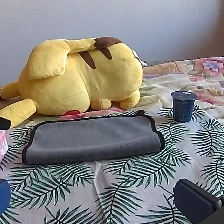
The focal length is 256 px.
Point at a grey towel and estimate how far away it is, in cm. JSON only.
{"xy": [93, 139], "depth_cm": 58.0}
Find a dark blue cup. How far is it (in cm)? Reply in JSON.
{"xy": [183, 106], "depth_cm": 61.9}
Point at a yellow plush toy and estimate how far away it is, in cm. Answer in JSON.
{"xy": [85, 77], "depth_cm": 76.3}
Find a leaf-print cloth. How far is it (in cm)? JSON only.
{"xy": [92, 193], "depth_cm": 42.8}
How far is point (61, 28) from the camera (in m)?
1.670
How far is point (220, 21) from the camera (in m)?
1.758
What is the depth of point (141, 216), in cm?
37.2
